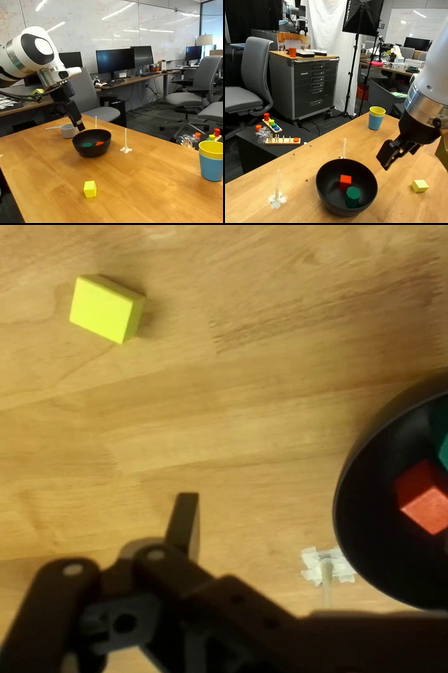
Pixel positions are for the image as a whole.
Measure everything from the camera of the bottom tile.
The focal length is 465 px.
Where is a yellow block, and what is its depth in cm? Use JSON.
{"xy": [106, 310], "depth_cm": 27.1}
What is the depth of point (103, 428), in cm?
35.6
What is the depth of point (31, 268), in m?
0.294
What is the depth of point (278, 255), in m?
0.263
